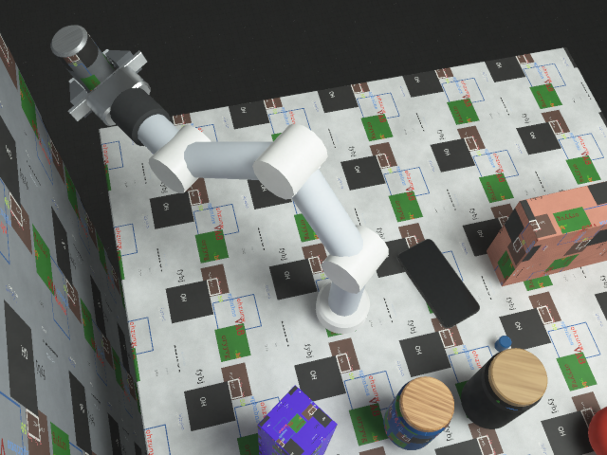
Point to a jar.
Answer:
(418, 413)

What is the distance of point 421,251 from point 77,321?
21.89 inches

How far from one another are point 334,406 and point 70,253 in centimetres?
50.8

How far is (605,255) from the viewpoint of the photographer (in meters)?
1.10

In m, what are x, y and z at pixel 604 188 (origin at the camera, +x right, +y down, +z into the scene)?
(0.430, -0.056, 0.992)

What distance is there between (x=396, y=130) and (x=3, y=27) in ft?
5.94

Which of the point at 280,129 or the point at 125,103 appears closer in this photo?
the point at 125,103

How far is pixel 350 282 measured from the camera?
87.8cm

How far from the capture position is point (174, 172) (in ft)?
2.83

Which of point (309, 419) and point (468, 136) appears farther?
point (468, 136)

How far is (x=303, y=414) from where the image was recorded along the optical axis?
2.602ft

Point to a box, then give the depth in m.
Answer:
(295, 427), 0.786 m

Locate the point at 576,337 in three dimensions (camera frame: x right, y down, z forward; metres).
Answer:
(0.417, 0.169, 1.064)

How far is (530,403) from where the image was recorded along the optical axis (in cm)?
86.8

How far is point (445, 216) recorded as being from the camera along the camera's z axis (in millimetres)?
1150

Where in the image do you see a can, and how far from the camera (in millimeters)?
(81, 56), 934 millimeters

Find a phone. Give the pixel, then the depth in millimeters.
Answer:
(438, 283), 1085 millimeters

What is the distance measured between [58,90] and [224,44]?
1.931ft

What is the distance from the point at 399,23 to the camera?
254.6 centimetres

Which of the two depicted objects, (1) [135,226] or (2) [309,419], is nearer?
(2) [309,419]

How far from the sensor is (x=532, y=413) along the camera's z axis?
3.306ft
